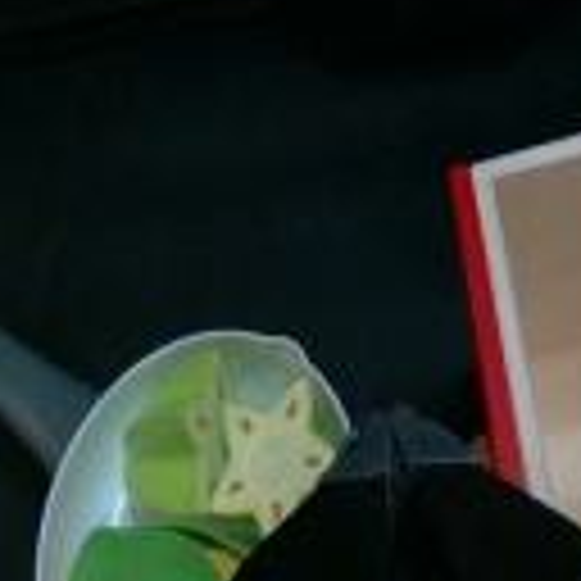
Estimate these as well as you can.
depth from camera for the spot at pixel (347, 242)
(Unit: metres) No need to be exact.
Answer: about 0.32 m
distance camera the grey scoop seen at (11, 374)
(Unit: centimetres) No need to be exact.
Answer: about 30 cm
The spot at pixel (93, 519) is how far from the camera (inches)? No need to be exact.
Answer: about 11 in
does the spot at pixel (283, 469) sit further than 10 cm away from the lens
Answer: yes
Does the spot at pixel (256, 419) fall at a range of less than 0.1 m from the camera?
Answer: no
